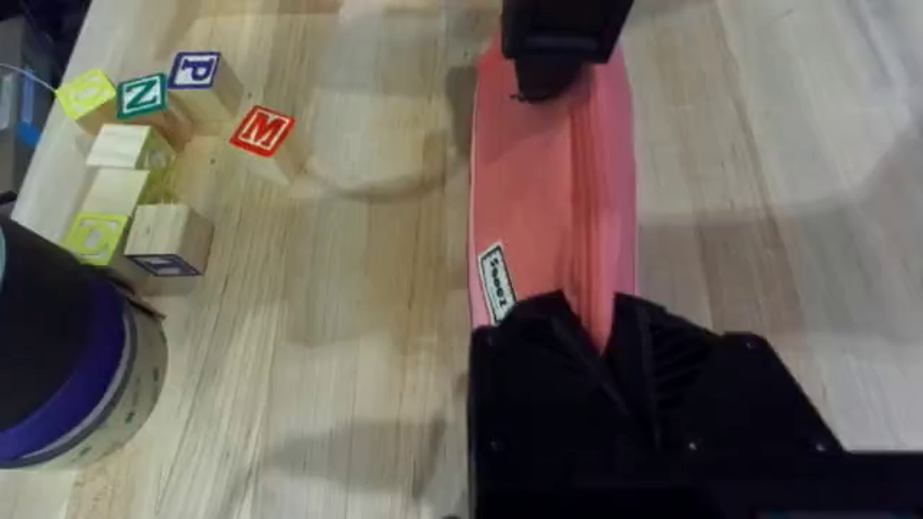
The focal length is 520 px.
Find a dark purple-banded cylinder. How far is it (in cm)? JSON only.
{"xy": [56, 374], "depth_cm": 22.0}
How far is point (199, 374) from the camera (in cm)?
27.6
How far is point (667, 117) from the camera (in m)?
0.320
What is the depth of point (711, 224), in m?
0.290
